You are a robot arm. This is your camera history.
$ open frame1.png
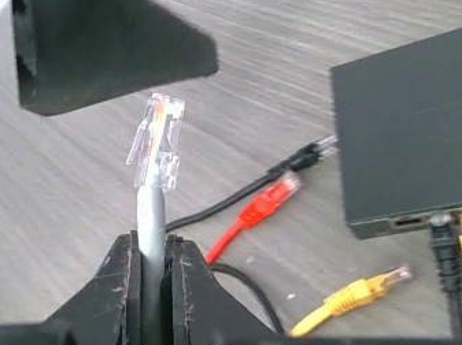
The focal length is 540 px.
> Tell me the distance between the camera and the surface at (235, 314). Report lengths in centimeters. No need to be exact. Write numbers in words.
Nine centimetres
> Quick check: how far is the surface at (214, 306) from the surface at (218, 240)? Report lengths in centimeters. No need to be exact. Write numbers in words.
Twenty-four centimetres
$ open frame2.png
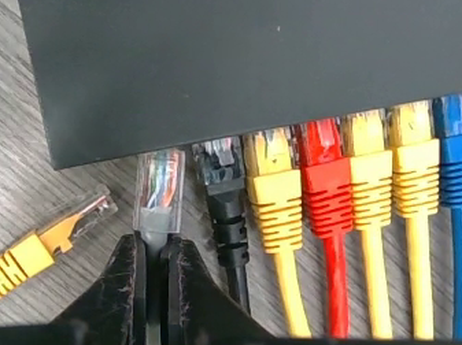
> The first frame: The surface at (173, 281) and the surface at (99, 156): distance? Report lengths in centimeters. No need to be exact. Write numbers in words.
Thirty-three centimetres
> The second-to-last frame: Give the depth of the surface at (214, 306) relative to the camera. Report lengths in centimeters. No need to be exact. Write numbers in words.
Ten centimetres
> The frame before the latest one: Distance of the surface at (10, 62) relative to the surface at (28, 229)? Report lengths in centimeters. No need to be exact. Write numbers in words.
Twenty-two centimetres
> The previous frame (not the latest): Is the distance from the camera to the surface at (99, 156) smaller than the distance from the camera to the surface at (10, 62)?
Yes
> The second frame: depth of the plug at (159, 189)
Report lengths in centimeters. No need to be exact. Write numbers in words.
Fourteen centimetres
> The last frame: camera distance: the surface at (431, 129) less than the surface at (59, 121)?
No
